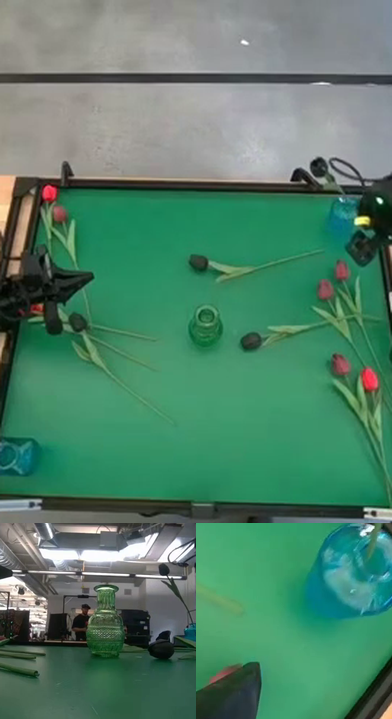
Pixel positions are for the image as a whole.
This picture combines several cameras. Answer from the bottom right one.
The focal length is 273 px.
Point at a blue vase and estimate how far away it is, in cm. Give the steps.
Position in the image: (356, 571)
Opposite edges: (355, 523), (355, 617)
Apparent span = 617 - 523 = 94 px
Real span ≈ 7.2 cm
Depth = focal length * real span / apparent span = 273 * 7.2 / 94 = 20.9 cm
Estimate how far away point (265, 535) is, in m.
0.265
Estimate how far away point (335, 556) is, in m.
0.201
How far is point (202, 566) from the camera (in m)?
0.246
